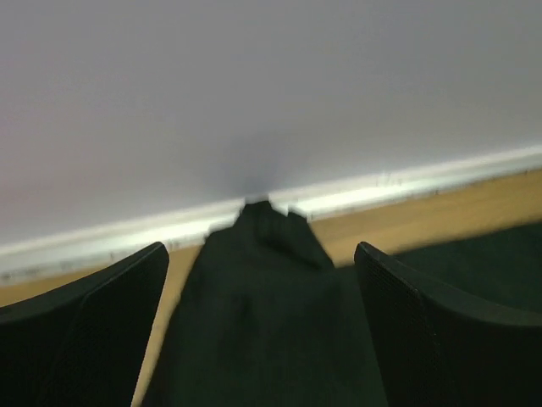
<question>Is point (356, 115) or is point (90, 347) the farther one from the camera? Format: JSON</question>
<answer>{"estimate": "point (356, 115)"}</answer>
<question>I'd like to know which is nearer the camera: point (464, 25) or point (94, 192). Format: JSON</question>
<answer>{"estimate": "point (464, 25)"}</answer>
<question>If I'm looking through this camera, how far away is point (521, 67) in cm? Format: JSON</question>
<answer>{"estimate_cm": 27.4}</answer>
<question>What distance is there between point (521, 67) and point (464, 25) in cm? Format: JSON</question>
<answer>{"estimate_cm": 9.7}</answer>
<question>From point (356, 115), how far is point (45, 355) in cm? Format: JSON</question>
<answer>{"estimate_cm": 26.9}</answer>
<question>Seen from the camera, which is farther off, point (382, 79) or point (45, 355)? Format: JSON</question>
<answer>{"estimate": "point (382, 79)"}</answer>
